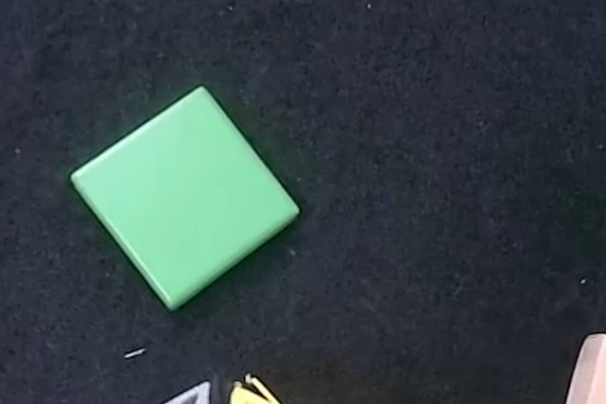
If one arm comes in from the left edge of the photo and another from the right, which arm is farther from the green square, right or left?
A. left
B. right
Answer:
B
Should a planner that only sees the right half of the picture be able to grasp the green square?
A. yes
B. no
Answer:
B
